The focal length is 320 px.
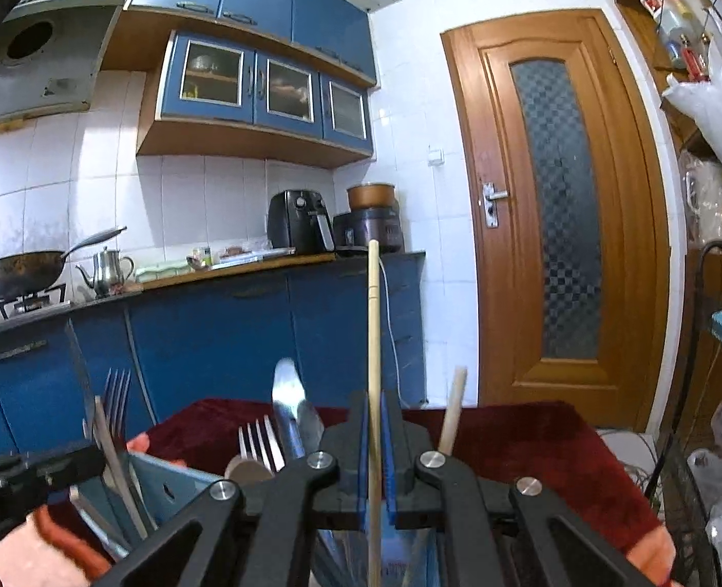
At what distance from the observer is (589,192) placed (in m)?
0.933

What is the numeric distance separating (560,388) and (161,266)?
5.364ft

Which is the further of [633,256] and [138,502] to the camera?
[633,256]

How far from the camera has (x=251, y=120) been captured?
0.977 m

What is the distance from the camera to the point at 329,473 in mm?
70

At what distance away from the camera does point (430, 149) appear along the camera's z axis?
1.358 m

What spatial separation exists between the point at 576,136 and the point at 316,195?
1.089 m

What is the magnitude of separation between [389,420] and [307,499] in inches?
1.65

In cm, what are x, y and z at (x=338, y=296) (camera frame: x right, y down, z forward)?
(-7.7, 1.0, 106.1)

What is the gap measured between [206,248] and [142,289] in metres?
0.638

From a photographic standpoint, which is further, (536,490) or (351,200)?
(351,200)

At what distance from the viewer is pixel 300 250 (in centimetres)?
116.0

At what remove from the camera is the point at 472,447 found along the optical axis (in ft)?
0.920

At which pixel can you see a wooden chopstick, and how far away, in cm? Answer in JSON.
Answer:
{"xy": [374, 333], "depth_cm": 14.2}

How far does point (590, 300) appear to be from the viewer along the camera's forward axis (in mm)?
992

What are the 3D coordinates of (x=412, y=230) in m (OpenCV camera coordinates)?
(0.247, -0.308, 1.494)

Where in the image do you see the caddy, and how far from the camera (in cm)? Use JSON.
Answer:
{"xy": [165, 481], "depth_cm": 13.5}

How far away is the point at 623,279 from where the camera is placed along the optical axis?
0.897m
